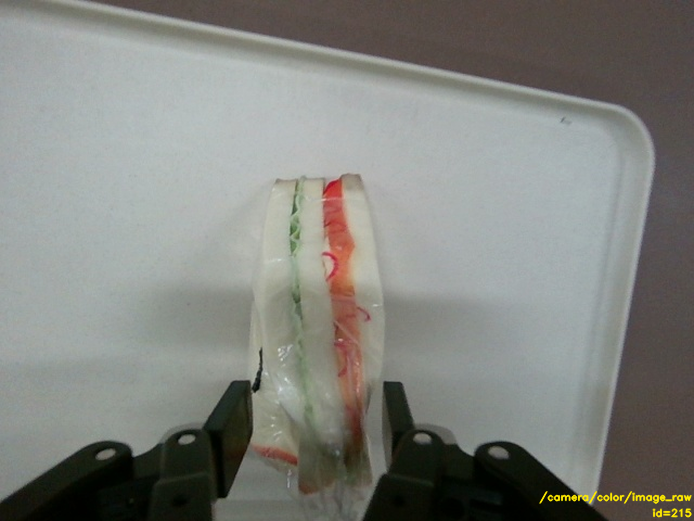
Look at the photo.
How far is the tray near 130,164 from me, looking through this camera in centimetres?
About 20.9cm.

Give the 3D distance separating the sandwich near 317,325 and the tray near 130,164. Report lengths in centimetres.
About 13.1cm.

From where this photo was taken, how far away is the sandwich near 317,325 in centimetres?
About 15.9cm.

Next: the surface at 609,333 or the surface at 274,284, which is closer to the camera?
The surface at 274,284.

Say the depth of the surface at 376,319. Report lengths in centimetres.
About 16.4cm.

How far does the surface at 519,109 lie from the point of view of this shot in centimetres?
About 24.2cm.

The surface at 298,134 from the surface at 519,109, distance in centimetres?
About 12.9cm.

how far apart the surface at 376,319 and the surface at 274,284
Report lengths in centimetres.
About 4.2cm.

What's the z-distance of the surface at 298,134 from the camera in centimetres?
About 22.2cm.

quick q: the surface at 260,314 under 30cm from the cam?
Yep.

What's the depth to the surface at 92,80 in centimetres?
About 20.2cm.

